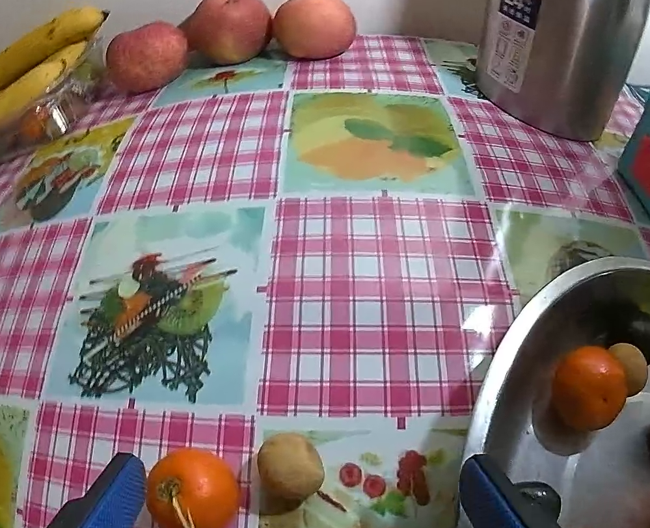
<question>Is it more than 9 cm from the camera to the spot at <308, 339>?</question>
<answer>Yep</answer>
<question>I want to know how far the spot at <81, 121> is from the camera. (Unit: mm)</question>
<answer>322 mm</answer>
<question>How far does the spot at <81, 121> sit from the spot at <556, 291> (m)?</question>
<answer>0.405 m</answer>
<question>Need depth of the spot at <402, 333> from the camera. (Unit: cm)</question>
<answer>17.8 cm</answer>
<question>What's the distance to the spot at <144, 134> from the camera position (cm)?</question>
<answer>28.2 cm</answer>
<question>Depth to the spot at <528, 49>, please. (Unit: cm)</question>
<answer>23.7 cm</answer>
